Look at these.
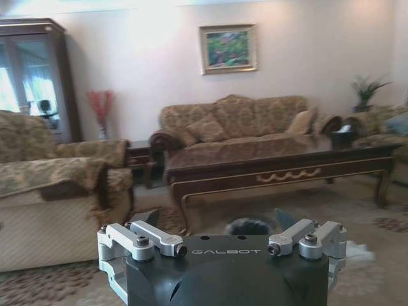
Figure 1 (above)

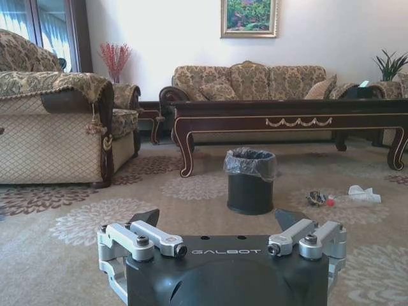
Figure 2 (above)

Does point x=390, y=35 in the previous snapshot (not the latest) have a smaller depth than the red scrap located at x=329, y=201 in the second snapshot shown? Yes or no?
No.
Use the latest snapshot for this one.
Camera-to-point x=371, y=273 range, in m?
0.77 m.
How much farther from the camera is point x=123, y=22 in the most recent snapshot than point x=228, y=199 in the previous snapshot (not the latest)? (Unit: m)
0.98 m.
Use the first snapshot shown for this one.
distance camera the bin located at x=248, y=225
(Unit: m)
1.38 m.
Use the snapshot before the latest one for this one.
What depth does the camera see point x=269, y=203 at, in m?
2.27 m.
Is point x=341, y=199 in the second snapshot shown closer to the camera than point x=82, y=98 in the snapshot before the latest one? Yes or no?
Yes.
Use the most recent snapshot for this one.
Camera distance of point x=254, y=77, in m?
3.41 m.
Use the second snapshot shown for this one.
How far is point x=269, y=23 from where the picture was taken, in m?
3.53 m.
